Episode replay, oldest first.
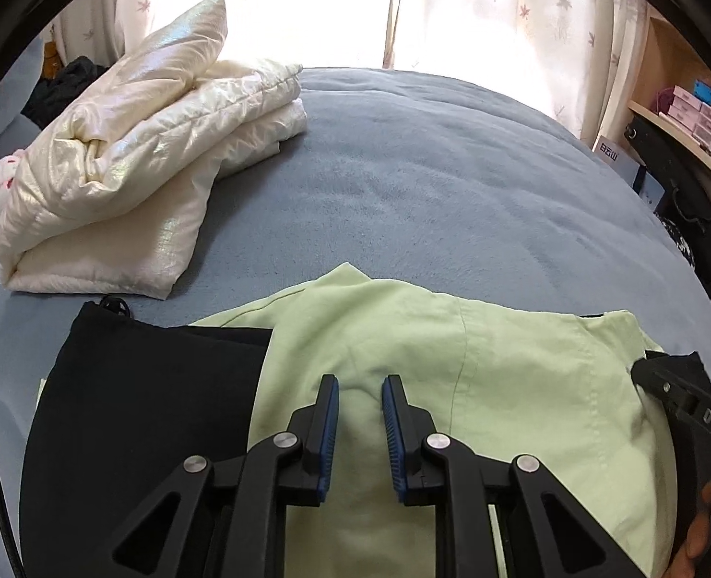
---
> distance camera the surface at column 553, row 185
The depth of the surface at column 553, row 185 is 12.1 inches.
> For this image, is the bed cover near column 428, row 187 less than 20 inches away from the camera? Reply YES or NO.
YES
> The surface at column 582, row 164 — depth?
In this image, the depth of the surface at column 582, row 164 is roughly 15.9 inches.
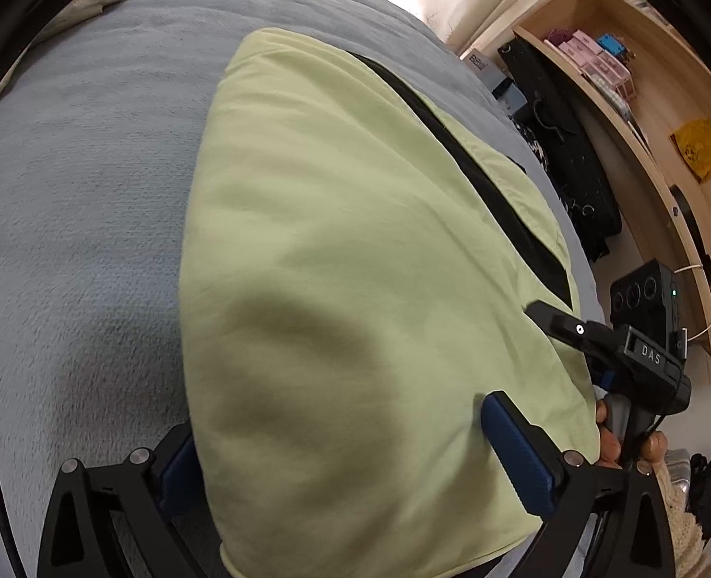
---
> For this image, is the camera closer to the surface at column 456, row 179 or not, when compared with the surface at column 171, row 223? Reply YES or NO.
NO
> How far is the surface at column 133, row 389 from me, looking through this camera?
Along the camera's viewing axis, the surface at column 133, row 389 is 2.8 inches out.
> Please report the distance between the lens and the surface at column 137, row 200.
From the lens, the surface at column 137, row 200 is about 3.7 inches away.
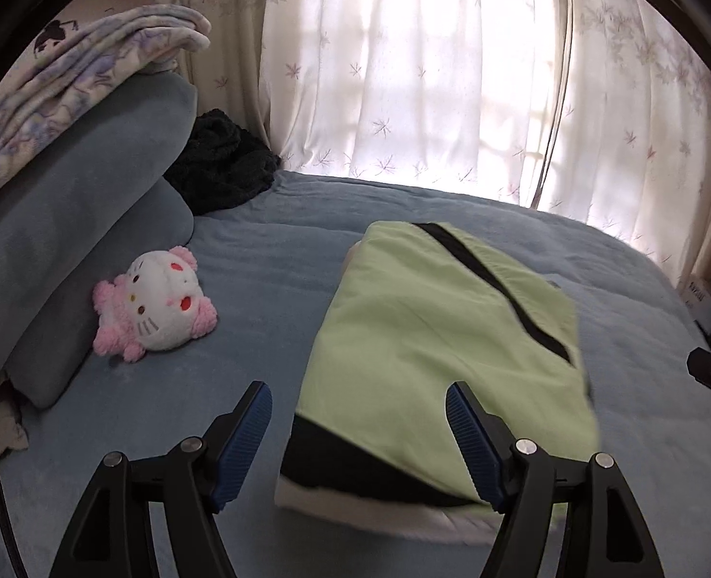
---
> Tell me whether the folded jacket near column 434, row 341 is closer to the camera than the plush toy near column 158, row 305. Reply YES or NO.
YES
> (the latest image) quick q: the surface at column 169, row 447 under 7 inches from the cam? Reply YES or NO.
NO
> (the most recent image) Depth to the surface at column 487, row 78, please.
The camera sees the surface at column 487, row 78 at a depth of 25.4 inches.
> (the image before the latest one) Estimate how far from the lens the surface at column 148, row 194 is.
The distance from the camera to the surface at column 148, row 194 is 3.8 inches.
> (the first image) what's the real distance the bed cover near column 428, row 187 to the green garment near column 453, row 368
A string stretched from the bed cover near column 428, row 187 to the green garment near column 453, row 368 would measure 7.3 inches.
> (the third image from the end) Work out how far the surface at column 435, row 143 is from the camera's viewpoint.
The surface at column 435, row 143 sits 12.8 inches from the camera.
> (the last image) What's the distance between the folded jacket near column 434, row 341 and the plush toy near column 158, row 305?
Between the folded jacket near column 434, row 341 and the plush toy near column 158, row 305, the distance is 14.2 inches.
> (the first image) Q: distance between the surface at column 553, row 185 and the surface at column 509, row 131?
Measured point to point, the surface at column 553, row 185 and the surface at column 509, row 131 are 7.2 inches apart.
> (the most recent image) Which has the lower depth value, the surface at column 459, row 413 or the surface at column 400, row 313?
Of the surface at column 459, row 413 and the surface at column 400, row 313, the lower depth value goes to the surface at column 459, row 413.
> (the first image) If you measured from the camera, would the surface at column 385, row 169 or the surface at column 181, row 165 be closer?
Of the surface at column 385, row 169 and the surface at column 181, row 165, nearest the camera position is the surface at column 181, row 165.
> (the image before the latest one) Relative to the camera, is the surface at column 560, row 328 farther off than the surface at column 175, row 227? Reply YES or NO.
YES
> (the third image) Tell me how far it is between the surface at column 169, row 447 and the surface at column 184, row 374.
Measured in 3D, the distance from the surface at column 169, row 447 to the surface at column 184, row 374 is 4.1 inches.
